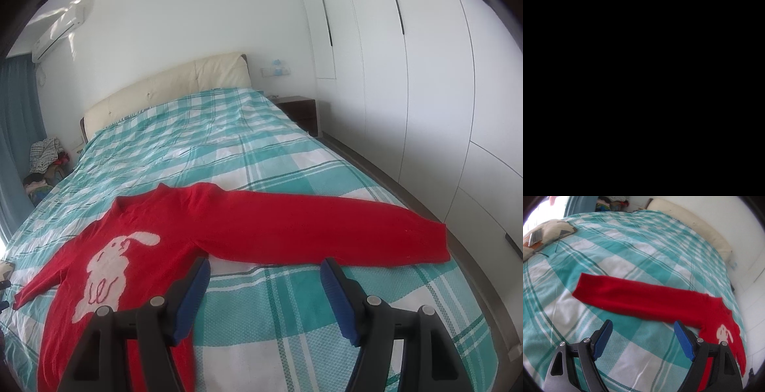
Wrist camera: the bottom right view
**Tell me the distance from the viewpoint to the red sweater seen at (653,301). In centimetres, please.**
21.3cm

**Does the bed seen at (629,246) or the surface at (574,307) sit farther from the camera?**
the bed seen at (629,246)

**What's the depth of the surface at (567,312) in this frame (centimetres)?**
12.9cm

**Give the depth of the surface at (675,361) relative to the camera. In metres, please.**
0.151m

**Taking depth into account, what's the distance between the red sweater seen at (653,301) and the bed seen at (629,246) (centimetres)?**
23.5cm

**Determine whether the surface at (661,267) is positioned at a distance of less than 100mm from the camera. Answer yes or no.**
no

